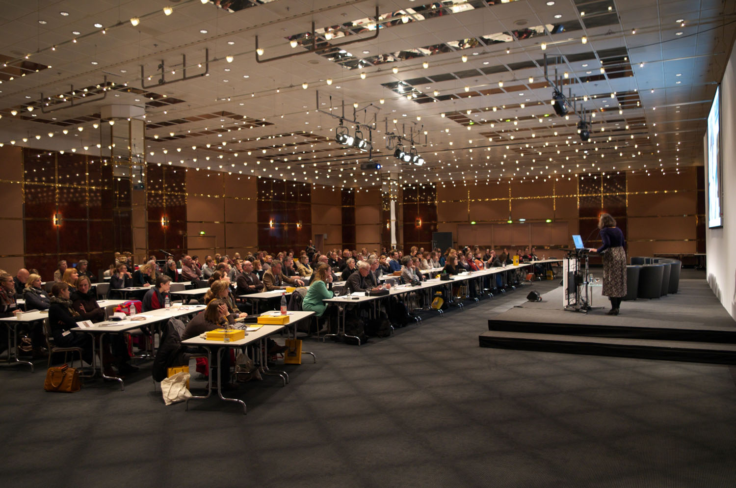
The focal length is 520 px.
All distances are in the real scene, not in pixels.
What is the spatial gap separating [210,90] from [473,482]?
1100 cm

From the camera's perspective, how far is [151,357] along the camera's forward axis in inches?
312

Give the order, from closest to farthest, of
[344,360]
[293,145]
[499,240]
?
[344,360], [293,145], [499,240]

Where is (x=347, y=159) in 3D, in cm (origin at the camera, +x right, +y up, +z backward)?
(-92, 371, -2309)

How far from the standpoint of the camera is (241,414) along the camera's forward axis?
17.5ft

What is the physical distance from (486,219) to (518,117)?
13758 mm

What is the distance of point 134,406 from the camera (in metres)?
5.65

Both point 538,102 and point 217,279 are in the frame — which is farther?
point 538,102

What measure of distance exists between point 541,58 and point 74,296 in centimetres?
929

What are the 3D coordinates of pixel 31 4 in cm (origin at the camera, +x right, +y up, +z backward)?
(-492, 350, -766)

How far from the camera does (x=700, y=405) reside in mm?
5234

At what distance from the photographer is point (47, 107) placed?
13.2 m

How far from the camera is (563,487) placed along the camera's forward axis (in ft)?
11.9

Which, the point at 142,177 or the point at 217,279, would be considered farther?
the point at 142,177

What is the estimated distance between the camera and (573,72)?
11398 mm

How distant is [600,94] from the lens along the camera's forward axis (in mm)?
13117

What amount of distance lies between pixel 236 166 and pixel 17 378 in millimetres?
17238

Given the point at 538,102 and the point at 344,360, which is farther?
the point at 538,102

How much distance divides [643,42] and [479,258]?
9611mm

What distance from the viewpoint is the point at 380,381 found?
6.42 m

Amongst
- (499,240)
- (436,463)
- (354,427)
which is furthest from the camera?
(499,240)

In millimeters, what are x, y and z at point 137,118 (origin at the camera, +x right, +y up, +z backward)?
(-5864, 3191, -13336)

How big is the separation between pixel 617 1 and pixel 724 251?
530 cm
